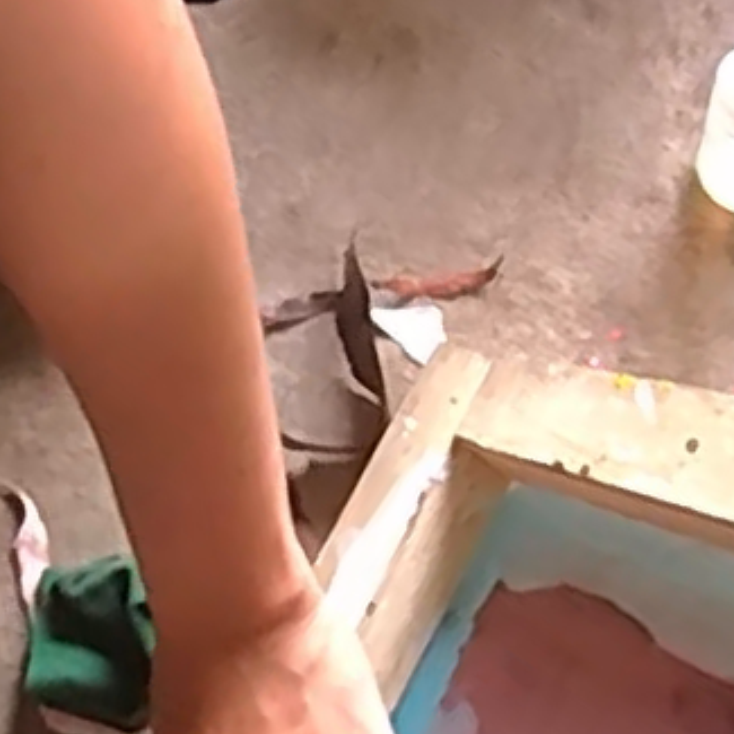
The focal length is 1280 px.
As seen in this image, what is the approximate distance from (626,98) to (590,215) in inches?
2.18

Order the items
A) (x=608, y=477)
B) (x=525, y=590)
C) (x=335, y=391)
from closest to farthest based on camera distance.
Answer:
(x=608, y=477), (x=525, y=590), (x=335, y=391)

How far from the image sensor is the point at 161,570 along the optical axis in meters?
0.397

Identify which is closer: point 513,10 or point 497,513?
point 497,513

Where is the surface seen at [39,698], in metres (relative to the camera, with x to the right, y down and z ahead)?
(-0.115, 0.117, 0.491)

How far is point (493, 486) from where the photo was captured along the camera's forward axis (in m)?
0.472

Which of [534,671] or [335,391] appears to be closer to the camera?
[534,671]

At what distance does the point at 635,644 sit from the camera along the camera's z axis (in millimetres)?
402

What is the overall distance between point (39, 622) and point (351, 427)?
13.0 cm

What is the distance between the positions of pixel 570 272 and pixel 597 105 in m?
0.074

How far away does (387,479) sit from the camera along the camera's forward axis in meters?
0.458

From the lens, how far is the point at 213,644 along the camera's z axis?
407 mm

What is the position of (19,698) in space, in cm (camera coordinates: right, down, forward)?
(-12.3, 11.7, 49.3)

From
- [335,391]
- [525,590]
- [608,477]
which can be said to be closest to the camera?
[608,477]

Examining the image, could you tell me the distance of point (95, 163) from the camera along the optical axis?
0.884 ft

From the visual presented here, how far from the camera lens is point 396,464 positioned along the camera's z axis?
0.458 m

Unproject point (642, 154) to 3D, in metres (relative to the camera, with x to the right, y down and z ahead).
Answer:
(0.114, -0.087, 0.516)

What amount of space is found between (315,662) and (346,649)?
0.038ft

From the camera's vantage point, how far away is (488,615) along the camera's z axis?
0.448 m

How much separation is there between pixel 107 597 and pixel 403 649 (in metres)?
0.106

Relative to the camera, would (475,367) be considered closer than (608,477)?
No

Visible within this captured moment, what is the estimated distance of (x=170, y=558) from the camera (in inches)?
15.44

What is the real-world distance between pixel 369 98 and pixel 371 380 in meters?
0.121
